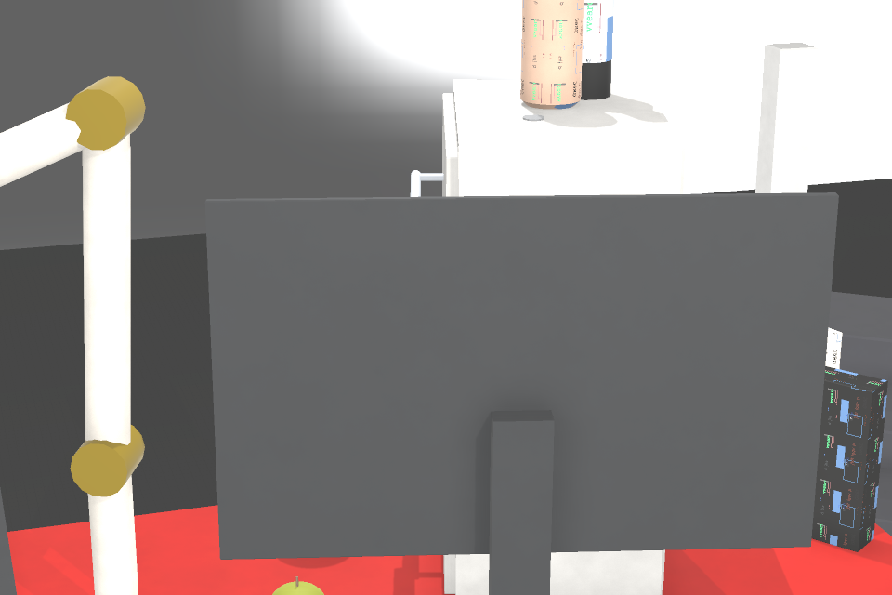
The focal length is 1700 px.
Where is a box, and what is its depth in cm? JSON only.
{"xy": [848, 458], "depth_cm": 187.0}
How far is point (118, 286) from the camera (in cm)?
156.7
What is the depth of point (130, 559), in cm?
166.2
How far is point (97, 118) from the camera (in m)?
1.50
